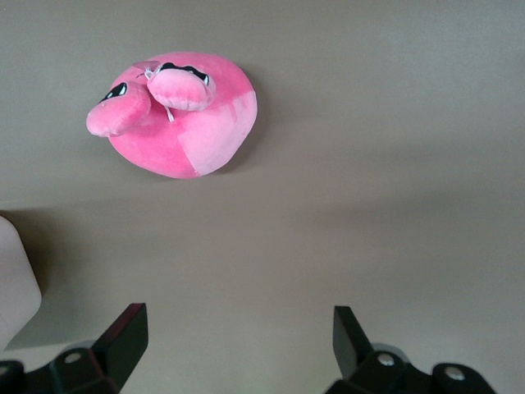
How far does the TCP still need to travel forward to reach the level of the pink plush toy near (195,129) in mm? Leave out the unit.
177
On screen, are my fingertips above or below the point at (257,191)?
below
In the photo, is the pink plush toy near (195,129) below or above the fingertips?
above
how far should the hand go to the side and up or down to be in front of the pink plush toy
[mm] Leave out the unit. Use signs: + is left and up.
(+58, +111)
